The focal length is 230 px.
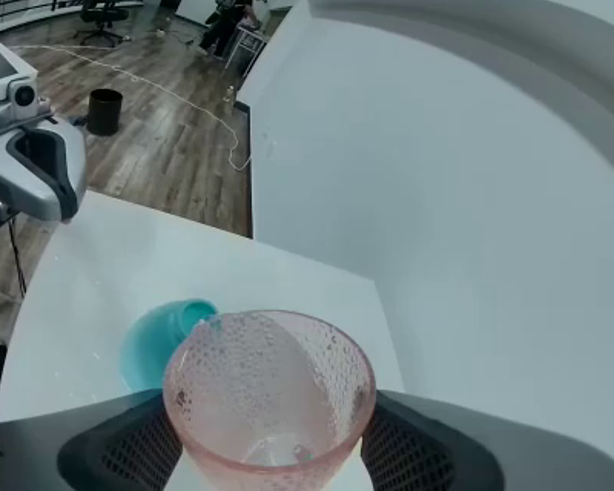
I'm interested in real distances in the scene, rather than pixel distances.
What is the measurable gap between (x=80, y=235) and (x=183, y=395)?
26.7 cm

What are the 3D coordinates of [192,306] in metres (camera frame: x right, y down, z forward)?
(-0.062, 0.032, 0.113)

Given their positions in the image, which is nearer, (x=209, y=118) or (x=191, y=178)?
(x=191, y=178)

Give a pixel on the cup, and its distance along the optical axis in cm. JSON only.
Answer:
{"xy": [267, 405], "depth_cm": 9.3}

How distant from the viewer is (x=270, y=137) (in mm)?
1736

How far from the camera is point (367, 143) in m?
0.850

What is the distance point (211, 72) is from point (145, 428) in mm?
4341

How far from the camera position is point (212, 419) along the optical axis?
8.0 centimetres

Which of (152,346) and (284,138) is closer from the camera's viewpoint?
(152,346)

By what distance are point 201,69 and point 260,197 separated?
10.142 feet

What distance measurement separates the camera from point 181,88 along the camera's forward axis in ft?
7.446

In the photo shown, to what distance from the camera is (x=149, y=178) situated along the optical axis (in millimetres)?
1269

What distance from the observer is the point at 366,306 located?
47.9 centimetres

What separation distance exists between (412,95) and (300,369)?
938 mm

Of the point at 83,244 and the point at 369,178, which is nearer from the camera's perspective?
the point at 83,244

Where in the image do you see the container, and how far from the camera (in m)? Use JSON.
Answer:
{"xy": [161, 339], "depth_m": 0.109}

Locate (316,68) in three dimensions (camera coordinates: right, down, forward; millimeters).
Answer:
(104, -1262, 1488)

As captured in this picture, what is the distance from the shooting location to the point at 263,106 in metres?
2.252

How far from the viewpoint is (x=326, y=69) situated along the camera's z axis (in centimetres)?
134.7
